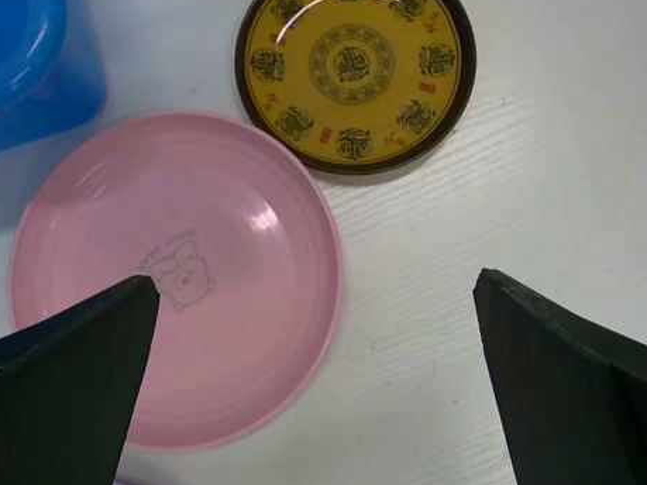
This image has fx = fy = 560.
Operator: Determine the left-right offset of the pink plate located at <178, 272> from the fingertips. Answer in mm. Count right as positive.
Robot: -92
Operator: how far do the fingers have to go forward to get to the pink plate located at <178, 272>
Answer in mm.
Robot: 114
